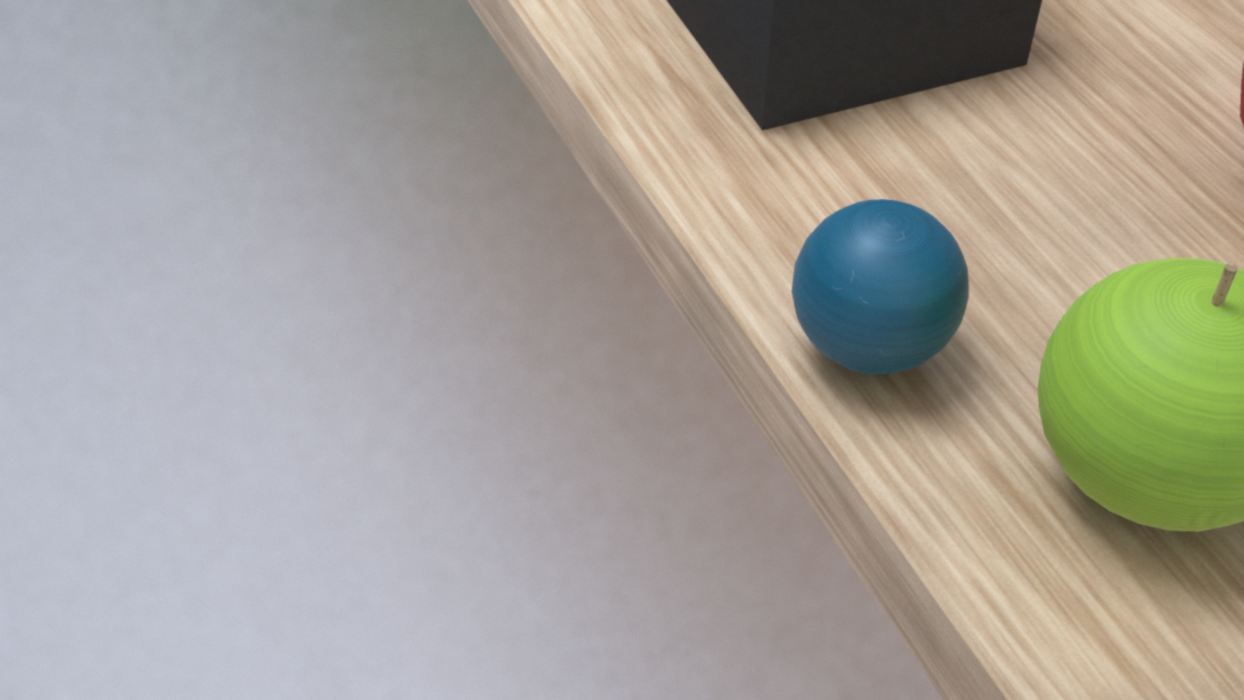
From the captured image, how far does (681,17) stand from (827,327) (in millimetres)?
165

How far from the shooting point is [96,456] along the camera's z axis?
1.159 m

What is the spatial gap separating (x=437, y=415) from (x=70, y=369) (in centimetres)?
30.5

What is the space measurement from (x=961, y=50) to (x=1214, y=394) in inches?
7.02

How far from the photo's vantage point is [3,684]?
3.348 ft

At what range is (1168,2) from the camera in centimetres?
49.5

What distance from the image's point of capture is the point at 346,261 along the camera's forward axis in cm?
131.2

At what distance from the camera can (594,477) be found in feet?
3.762

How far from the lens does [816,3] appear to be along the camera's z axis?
0.420 meters

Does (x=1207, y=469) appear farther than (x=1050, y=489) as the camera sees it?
No

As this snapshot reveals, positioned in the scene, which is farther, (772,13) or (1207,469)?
(772,13)

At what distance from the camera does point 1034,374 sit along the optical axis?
380 mm

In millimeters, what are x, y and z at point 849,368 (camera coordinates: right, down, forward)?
(55, 4, 368)

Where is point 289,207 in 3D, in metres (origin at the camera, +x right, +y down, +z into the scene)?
(-0.300, -0.128, 1.361)

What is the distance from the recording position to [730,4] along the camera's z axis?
44.3 cm

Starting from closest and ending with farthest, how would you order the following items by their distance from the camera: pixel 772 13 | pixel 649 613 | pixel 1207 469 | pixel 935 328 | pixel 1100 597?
1. pixel 1207 469
2. pixel 1100 597
3. pixel 935 328
4. pixel 772 13
5. pixel 649 613

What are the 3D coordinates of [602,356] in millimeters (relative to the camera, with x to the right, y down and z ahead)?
(-16, 5, 1234)

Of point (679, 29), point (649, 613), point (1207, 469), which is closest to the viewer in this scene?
point (1207, 469)

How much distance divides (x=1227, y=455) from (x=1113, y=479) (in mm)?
24

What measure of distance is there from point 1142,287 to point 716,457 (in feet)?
2.765

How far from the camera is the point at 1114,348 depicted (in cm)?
31.8

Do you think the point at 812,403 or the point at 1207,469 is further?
the point at 812,403

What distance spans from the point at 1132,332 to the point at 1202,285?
0.064 ft
